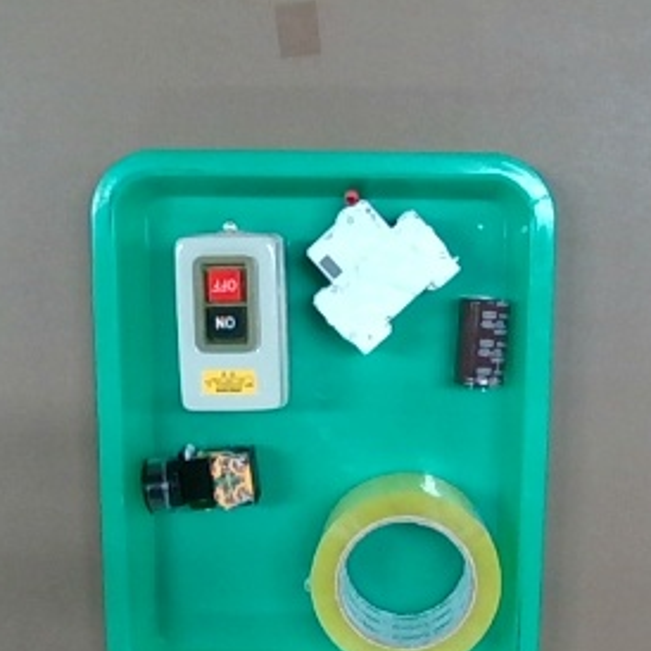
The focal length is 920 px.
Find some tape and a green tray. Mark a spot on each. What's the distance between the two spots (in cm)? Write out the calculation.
Tape: pixel (381, 637), depth ≈ 54.7 cm
Green tray: pixel (212, 623), depth ≈ 58.8 cm
Gap across the image ≈ 10.7 cm
Depth gap = 58.8 - 54.7 = 4.1 cm
Straight-line distance = √(gap across the image² + depth gap²) = √(10.7² + 4.1²) = 11.5 cm
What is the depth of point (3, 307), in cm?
55.5
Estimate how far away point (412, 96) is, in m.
0.533
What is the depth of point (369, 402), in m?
0.563
